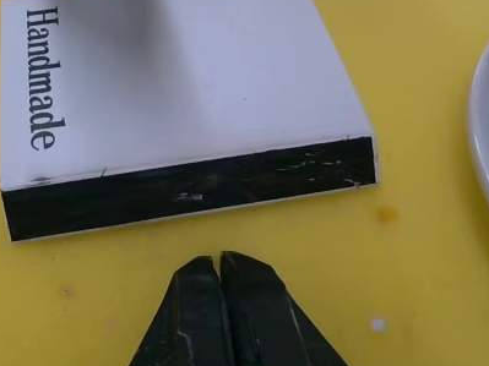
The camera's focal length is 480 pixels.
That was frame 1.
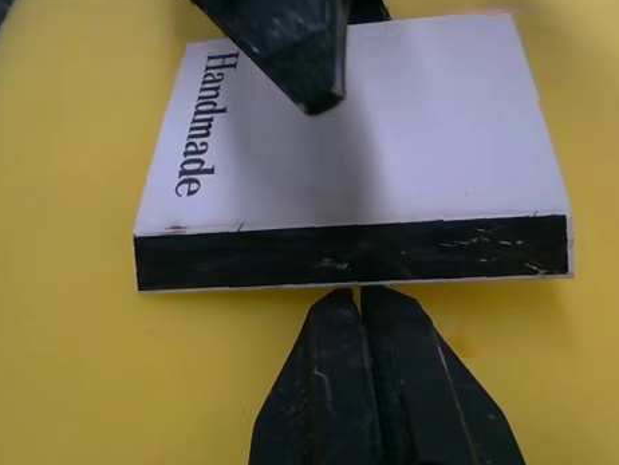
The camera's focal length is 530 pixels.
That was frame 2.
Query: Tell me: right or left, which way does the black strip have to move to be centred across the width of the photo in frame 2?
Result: left
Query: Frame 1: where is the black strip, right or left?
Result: left
